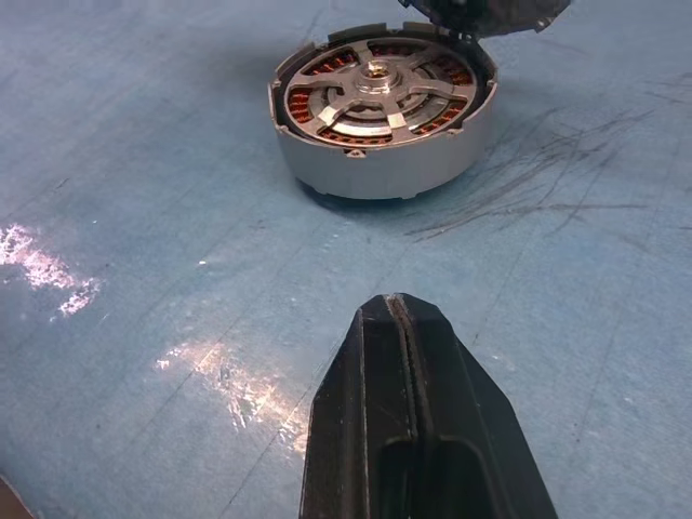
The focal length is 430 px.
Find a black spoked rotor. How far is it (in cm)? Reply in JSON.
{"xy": [378, 95], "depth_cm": 16.6}
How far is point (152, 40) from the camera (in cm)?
30.0
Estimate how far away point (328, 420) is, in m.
0.066
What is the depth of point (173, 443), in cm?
13.5
